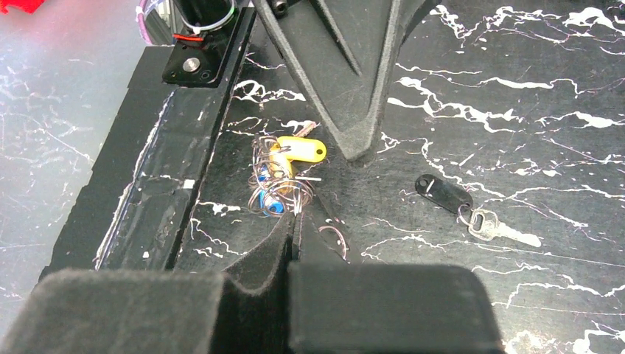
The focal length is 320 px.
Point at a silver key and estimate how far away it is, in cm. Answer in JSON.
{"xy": [493, 228], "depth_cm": 25.3}
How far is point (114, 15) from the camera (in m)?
0.430
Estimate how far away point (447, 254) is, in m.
0.252
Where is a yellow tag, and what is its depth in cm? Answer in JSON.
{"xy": [306, 149], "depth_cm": 30.2}
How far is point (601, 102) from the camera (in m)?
0.284
